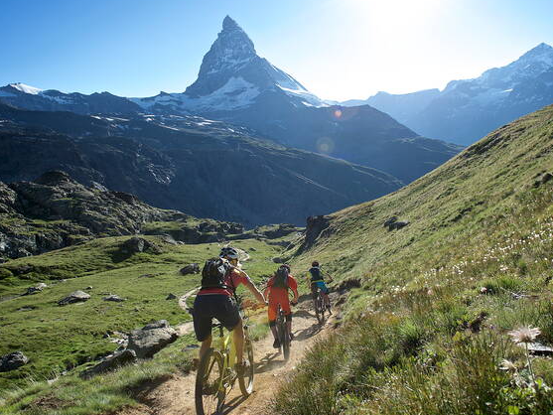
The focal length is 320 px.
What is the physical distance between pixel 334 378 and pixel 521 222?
1335 centimetres

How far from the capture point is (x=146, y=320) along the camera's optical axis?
37.2 metres

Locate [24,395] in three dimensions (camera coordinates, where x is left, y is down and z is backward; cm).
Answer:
(1034, 778, -1466)

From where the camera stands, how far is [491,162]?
133 feet

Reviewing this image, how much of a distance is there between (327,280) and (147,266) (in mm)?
62101

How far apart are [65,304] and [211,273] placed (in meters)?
50.1

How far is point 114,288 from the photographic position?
187 feet

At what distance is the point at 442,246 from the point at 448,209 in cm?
1136

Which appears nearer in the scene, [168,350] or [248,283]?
[248,283]

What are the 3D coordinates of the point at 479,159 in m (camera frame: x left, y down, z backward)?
(-30.80, -7.26, -46.47)

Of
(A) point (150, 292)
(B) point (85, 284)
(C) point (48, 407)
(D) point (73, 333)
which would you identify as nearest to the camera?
(C) point (48, 407)

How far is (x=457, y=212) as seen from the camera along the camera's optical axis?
26.1 metres

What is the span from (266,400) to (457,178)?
147 feet

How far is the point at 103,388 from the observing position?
10953 mm

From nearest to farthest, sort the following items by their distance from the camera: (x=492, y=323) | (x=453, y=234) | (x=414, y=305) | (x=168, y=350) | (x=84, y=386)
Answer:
1. (x=492, y=323)
2. (x=414, y=305)
3. (x=84, y=386)
4. (x=168, y=350)
5. (x=453, y=234)

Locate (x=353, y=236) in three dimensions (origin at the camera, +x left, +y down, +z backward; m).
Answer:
(-13.58, 5.08, -55.27)

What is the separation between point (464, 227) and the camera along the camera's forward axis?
21.4 metres

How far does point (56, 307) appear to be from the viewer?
4698cm

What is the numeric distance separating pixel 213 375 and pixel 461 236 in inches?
640

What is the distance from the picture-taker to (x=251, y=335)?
16.5 meters

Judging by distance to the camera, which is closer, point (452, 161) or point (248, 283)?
point (248, 283)

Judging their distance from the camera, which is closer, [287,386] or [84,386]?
[287,386]

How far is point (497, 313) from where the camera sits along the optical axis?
5.37 metres
